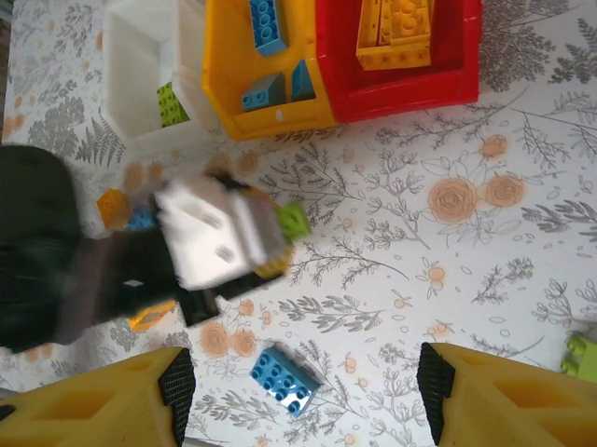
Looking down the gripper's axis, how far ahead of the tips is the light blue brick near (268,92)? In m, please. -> 0.316 m forward.
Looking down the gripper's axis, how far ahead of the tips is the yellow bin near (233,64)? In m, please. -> 0.348 m forward.
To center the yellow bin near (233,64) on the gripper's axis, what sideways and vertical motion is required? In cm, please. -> It's 7.0 cm left and 6.2 cm up.
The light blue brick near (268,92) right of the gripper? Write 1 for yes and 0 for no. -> 0
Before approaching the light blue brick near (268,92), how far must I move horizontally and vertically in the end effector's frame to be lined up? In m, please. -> Shift 0.032 m left and 0.036 m up.
